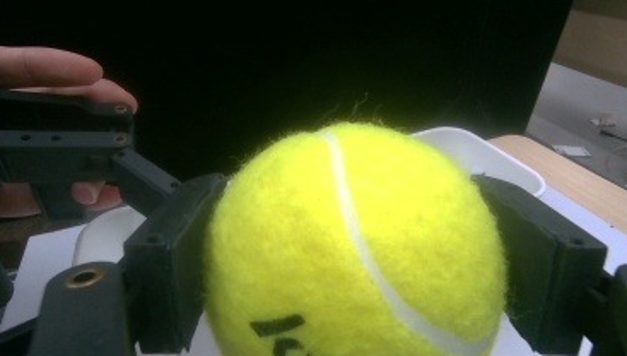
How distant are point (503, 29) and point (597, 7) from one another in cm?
57.2

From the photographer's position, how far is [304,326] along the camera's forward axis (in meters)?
0.064

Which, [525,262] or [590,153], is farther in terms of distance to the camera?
[590,153]

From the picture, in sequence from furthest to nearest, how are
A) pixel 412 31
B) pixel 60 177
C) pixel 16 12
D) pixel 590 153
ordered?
pixel 590 153
pixel 412 31
pixel 16 12
pixel 60 177

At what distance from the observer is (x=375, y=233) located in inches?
2.49

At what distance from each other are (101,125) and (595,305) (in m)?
0.181

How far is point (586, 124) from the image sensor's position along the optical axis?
6.209 feet

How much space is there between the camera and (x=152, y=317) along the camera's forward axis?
0.068 m

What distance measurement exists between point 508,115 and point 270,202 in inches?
57.31

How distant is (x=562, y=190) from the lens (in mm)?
418

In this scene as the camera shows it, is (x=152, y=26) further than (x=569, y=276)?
Yes

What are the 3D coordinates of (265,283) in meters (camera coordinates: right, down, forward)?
(-0.009, 0.019, 0.067)

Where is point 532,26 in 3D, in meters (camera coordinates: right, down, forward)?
(0.670, -0.464, 1.124)

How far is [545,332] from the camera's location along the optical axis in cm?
7.3

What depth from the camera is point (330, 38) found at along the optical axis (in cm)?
97.5

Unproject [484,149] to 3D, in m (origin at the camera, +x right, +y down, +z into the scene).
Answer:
(0.129, -0.021, 0.279)

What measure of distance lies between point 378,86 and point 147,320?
1136 mm

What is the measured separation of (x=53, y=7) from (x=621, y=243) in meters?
0.943

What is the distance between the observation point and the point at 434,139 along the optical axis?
0.299 meters

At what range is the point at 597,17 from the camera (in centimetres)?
141.8

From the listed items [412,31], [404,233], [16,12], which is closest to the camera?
[404,233]

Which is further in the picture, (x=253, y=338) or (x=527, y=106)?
(x=527, y=106)

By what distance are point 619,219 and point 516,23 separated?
97.9cm
